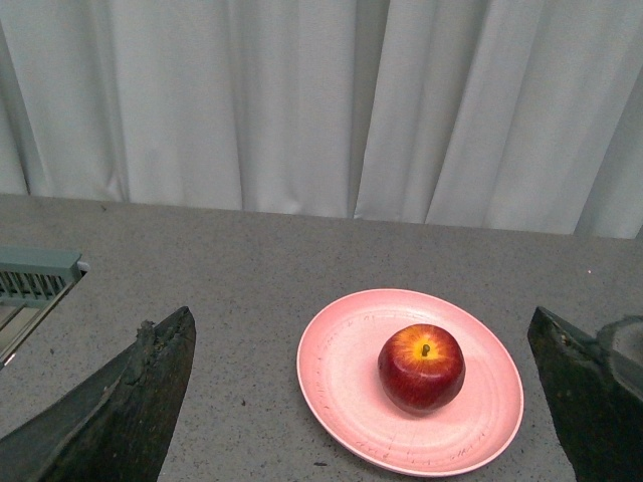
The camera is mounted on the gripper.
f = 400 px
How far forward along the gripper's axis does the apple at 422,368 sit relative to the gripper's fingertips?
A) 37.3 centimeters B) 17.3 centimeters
B
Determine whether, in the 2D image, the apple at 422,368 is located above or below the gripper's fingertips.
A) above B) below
B
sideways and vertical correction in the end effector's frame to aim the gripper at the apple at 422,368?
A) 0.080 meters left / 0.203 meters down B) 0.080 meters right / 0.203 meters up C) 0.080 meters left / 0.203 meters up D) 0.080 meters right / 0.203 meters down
D
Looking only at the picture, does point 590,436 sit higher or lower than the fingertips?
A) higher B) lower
B
